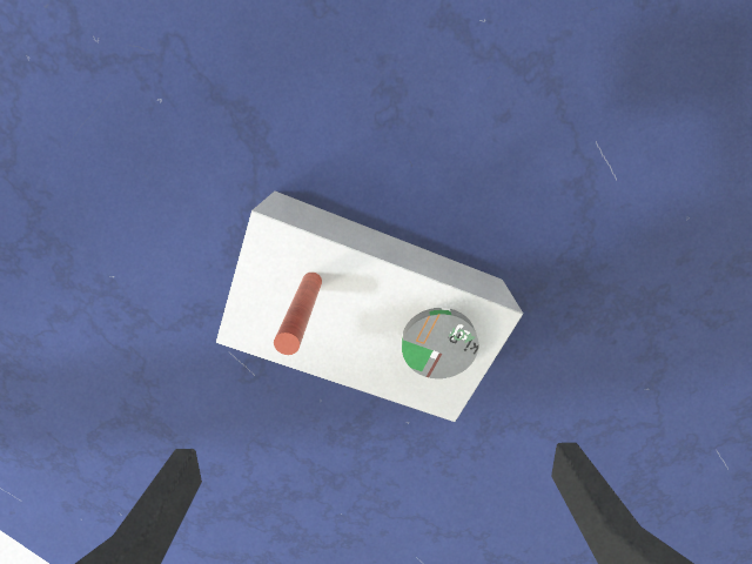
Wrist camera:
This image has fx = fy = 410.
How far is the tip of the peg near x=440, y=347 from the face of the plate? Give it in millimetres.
approximately 7 mm

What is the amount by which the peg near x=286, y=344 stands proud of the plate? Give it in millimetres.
approximately 52 mm

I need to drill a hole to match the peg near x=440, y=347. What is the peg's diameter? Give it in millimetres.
approximately 36 mm

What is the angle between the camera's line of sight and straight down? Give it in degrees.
approximately 25 deg

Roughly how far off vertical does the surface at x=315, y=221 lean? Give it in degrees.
approximately 0 deg

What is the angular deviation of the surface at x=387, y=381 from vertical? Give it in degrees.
approximately 90 deg

